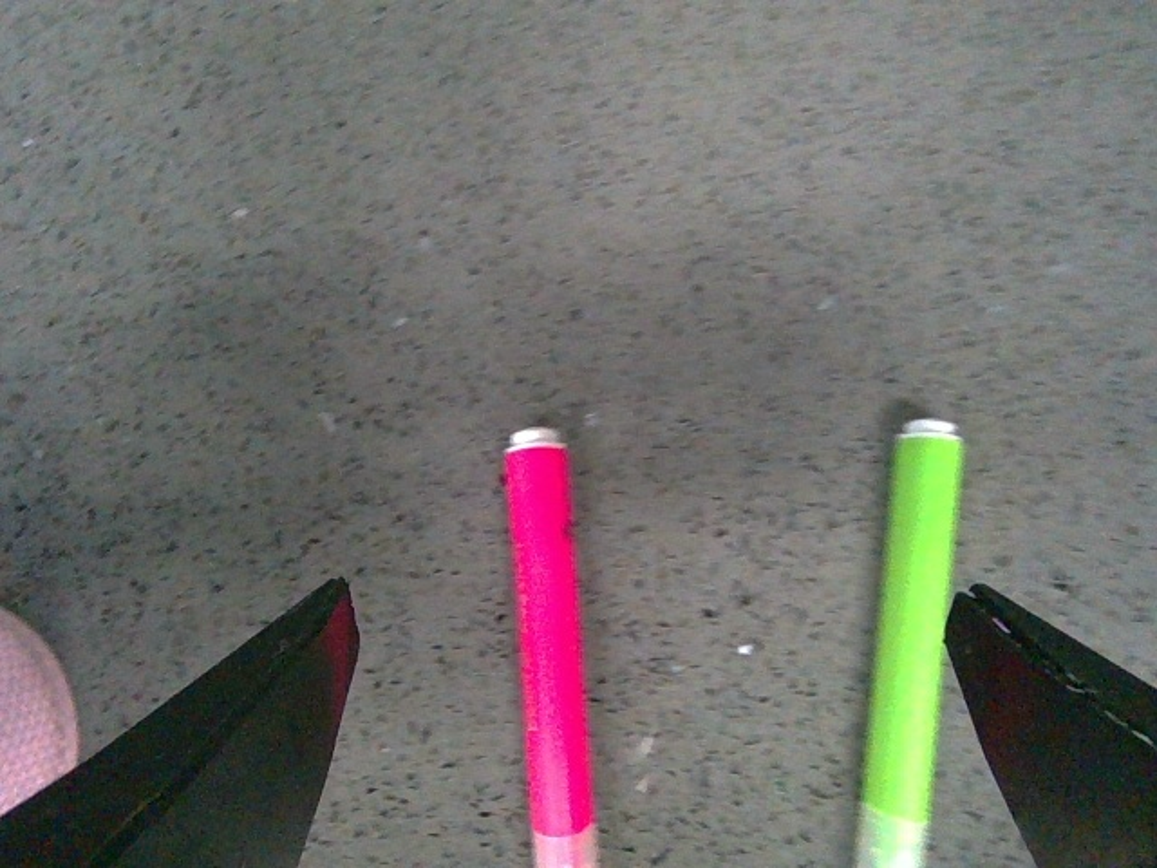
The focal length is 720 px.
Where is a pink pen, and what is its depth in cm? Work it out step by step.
Position in the image: (561, 785)
Endpoints: (521, 651), (581, 646)
Apparent size = √((581 − 521)² + (651 − 646)²) = 60 px
Actual size ≈ 1.4 cm
Distance = focal length × actual size ÷ apparent size = 720 × 1.4 ÷ 60 = 16.8 cm
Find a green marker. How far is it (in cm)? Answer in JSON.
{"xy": [930, 447], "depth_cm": 17.6}
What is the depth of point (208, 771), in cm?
6.8
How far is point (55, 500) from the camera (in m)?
0.191
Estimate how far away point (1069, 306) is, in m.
0.193
